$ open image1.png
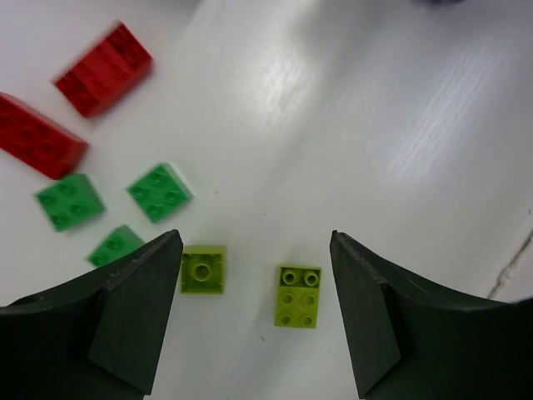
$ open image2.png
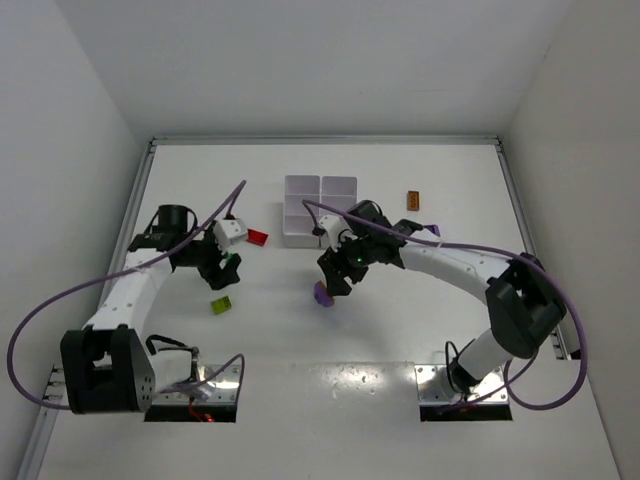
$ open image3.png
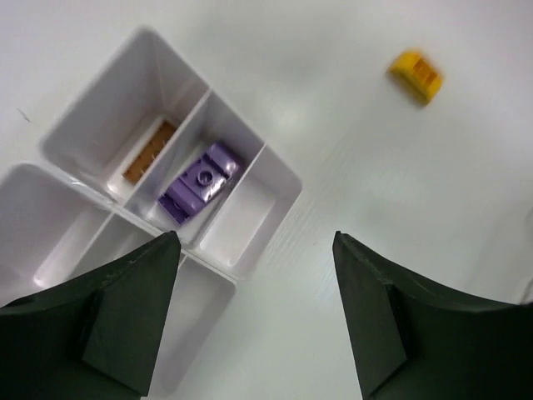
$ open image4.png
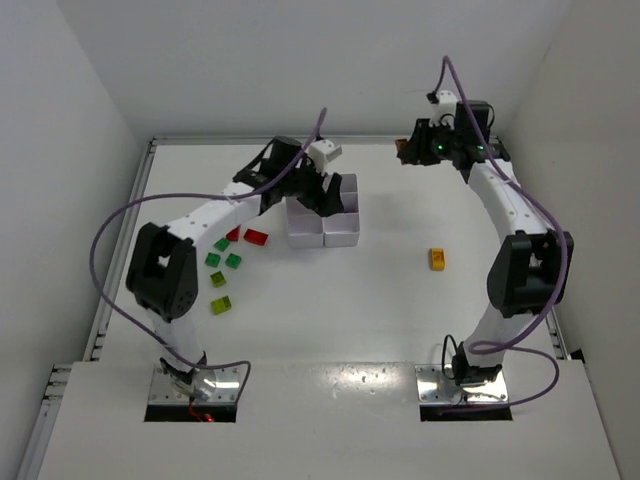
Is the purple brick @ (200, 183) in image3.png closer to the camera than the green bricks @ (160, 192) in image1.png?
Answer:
no
